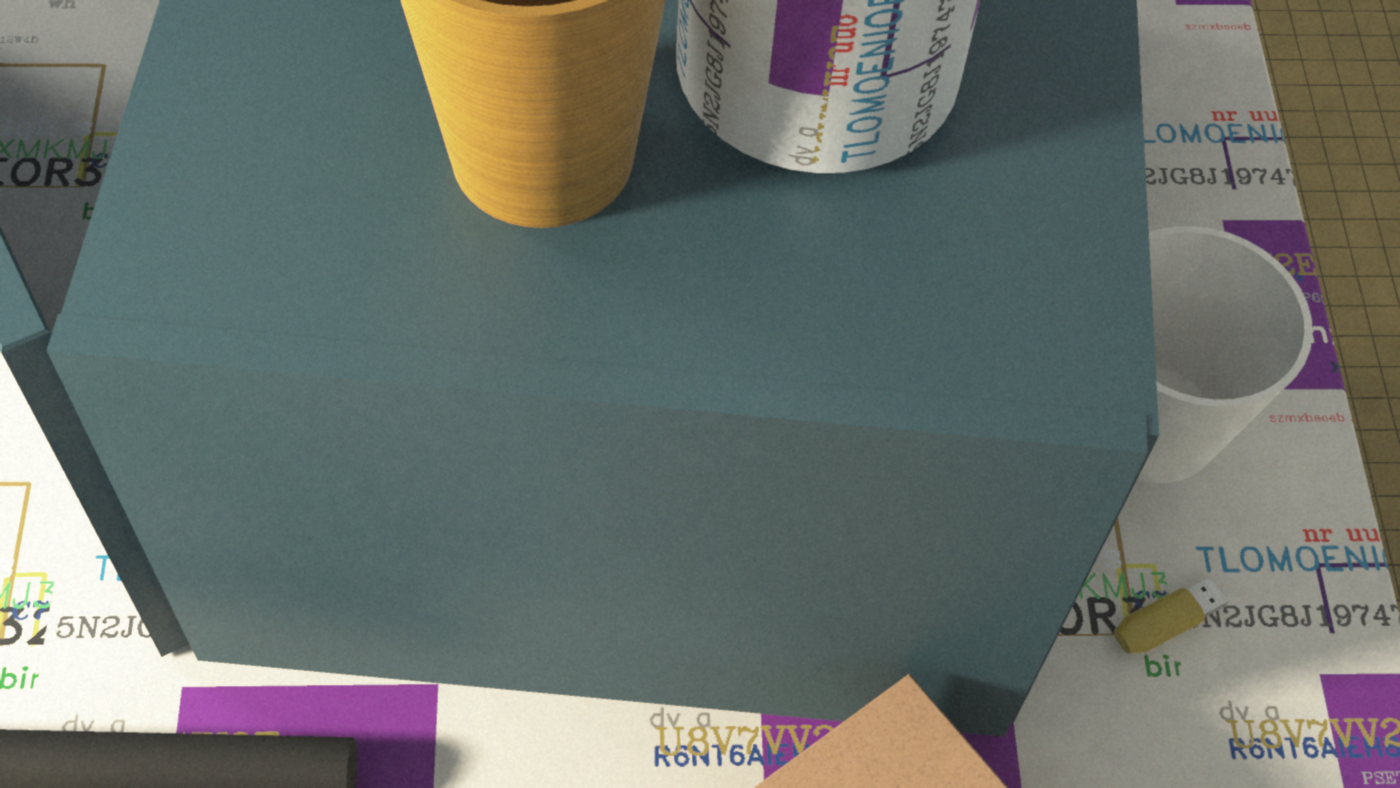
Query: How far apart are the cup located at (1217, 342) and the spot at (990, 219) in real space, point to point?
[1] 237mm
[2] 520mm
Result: 1
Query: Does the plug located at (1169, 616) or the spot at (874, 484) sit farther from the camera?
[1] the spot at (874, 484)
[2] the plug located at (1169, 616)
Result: 2
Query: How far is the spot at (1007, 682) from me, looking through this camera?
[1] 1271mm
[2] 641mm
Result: 2
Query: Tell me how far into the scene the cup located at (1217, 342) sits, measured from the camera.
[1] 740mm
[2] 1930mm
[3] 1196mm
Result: 1
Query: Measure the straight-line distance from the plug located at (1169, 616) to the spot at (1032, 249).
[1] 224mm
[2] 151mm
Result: 1
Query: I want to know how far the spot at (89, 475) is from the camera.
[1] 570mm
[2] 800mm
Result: 1
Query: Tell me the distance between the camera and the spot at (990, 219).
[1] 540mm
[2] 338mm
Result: 1
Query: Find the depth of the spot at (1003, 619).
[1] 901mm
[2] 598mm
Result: 2
